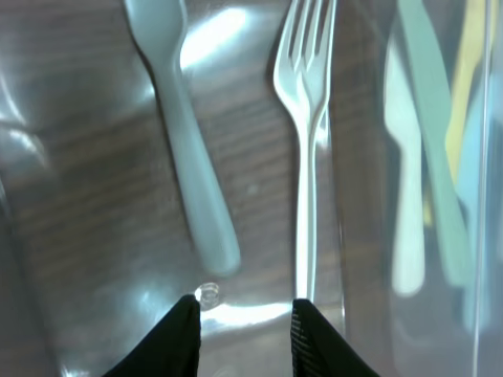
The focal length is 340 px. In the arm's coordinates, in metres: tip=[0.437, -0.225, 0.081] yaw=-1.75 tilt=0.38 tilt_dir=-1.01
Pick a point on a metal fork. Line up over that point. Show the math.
Metal fork: at (302, 71)
Where the gripper would land: (196, 222)
Error right in the image ≈ 0.055 m
Error up in the image ≈ 0.077 m
Image right, in the arm's axes = (cos(yaw), sin(yaw)) = (cos(-1.75), sin(-1.75)) = (-0.178, -0.984)
Image up, in the arm's axes = (-sin(yaw), cos(yaw)) = (0.984, -0.178)
Move = error right × image right + error up × image up = 0.055 × (-0.178, -0.984) + 0.077 × (0.984, -0.178) = (0.066, -0.068) m
Target = tip + move = (0.437, -0.225) + (0.066, -0.068) = (0.503, -0.293) m
Distance to move = √(0.066² + (-0.068)²) = 0.095 m
Lined up already (within 0.02 m)? 0.095 ≥ 0.02, so no
